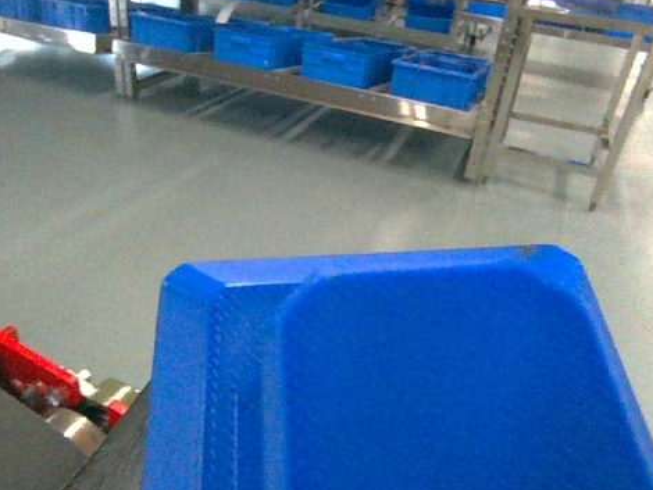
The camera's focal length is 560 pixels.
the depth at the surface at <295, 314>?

Approximately 6.2 cm.

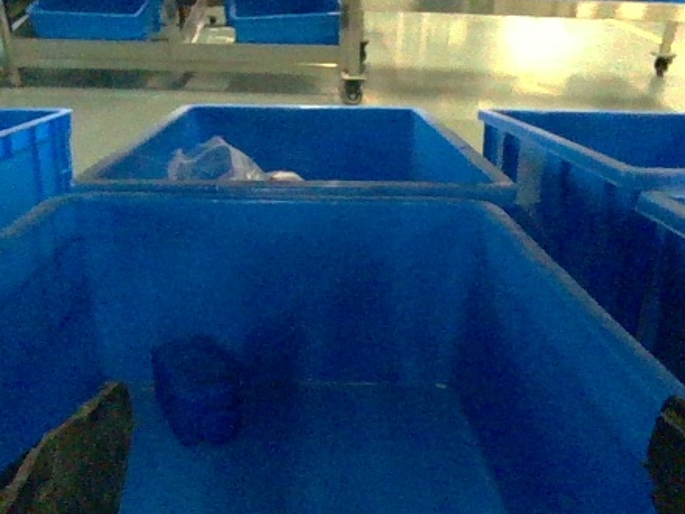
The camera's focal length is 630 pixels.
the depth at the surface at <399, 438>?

Approximately 44.8 cm.

